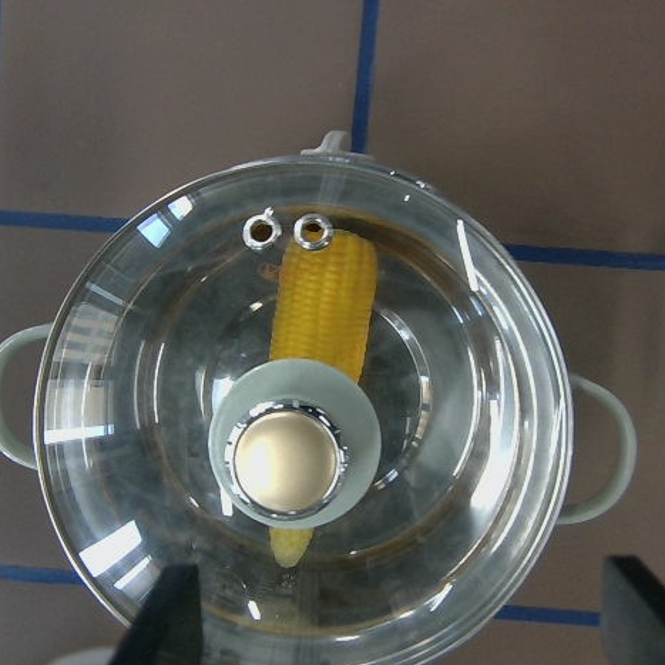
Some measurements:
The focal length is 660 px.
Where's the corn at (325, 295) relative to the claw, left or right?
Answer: left
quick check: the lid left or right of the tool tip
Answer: left
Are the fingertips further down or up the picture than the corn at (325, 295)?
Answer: down
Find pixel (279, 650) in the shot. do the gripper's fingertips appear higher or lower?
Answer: higher
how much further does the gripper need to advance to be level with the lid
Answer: 103 mm
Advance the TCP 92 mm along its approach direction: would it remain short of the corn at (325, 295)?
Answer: yep
